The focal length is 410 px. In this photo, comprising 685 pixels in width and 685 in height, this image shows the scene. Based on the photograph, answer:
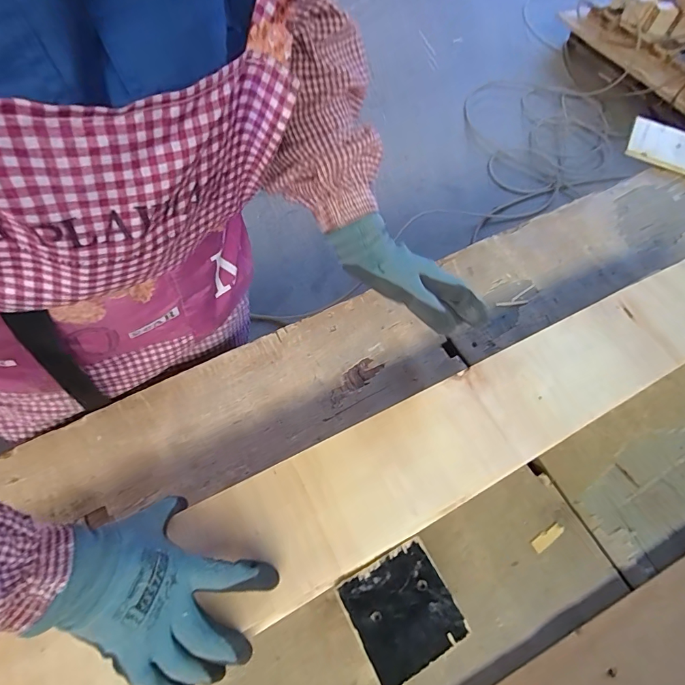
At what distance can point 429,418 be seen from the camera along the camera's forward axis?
0.432 metres

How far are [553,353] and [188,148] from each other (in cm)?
42.3

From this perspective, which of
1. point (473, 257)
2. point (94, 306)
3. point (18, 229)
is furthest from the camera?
point (473, 257)

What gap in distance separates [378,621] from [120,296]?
1.184 feet

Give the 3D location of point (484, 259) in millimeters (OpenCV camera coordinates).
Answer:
(221, -129, 631)

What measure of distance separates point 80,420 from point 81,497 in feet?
0.308

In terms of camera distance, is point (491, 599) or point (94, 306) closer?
point (94, 306)

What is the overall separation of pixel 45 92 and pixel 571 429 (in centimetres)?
49.1

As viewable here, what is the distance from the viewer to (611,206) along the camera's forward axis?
2.319ft

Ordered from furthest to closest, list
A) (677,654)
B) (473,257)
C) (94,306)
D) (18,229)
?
1. (473,257)
2. (677,654)
3. (94,306)
4. (18,229)

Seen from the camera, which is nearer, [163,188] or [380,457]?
[163,188]

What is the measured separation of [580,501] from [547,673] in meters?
0.181

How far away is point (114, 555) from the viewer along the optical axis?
0.971ft

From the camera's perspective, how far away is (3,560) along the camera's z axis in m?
0.236

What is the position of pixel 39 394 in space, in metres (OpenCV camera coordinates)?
(-0.342, 0.059, 0.458)

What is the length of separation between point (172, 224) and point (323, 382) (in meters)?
0.314

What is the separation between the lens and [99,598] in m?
0.283

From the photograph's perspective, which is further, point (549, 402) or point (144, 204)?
point (549, 402)

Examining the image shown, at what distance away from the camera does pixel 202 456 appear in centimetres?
48.1

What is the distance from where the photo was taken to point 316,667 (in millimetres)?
399

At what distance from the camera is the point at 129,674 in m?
0.287

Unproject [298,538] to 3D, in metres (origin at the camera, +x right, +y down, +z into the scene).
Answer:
(-0.040, 0.178, 0.368)

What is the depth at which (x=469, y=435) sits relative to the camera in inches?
16.73
